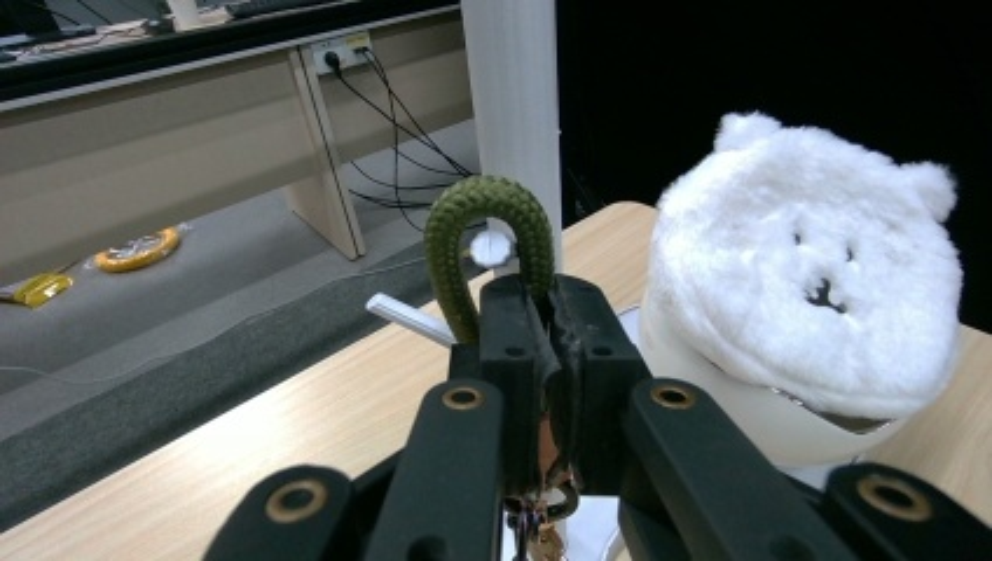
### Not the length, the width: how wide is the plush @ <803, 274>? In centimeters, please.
14.1cm

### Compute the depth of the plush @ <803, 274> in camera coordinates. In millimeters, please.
223mm

